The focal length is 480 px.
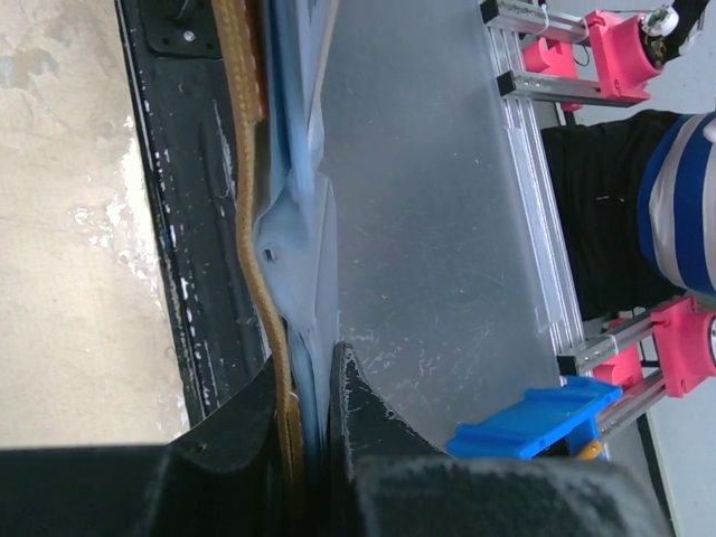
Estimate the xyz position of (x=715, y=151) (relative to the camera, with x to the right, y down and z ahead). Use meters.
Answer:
(0.634, -0.207, 0.863)

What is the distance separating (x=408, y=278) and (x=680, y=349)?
1.896 feet

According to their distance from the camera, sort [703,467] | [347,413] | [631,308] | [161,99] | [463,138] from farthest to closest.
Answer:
[703,467]
[631,308]
[463,138]
[161,99]
[347,413]

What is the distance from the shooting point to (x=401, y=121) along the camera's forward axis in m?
0.578

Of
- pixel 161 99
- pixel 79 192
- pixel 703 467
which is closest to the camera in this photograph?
pixel 79 192

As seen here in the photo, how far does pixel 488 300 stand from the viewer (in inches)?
24.67

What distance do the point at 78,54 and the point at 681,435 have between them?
2523 millimetres

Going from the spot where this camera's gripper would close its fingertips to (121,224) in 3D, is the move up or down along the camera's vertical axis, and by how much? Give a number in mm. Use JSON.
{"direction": "up", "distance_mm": 61}

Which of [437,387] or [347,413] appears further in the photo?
[437,387]

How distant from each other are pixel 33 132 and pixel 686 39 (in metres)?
0.944

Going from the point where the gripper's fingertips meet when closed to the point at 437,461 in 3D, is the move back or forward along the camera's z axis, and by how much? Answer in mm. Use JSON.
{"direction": "back", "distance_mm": 114}

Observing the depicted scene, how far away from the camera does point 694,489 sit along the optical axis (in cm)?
207.2

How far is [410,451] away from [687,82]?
94.23 inches

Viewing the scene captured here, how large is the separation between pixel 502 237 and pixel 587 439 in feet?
0.914

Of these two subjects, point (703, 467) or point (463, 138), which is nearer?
point (463, 138)

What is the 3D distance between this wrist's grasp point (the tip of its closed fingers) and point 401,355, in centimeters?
38.7

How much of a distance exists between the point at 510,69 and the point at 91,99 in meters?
0.594

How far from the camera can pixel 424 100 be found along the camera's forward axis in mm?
609

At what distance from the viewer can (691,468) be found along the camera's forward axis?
2071 mm

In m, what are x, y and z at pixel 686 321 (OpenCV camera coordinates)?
(0.569, 0.092, 0.839)

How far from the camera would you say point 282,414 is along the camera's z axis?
8.9 cm

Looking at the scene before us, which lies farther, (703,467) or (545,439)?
(703,467)

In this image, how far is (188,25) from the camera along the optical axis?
1.413 feet

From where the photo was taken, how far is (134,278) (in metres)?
0.381

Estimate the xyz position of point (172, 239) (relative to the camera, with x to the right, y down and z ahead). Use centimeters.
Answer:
(-15.6, -2.4, 40.1)

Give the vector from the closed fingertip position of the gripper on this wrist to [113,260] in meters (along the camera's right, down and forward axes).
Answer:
(-0.181, -0.032, 0.226)

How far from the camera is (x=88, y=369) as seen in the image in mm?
352
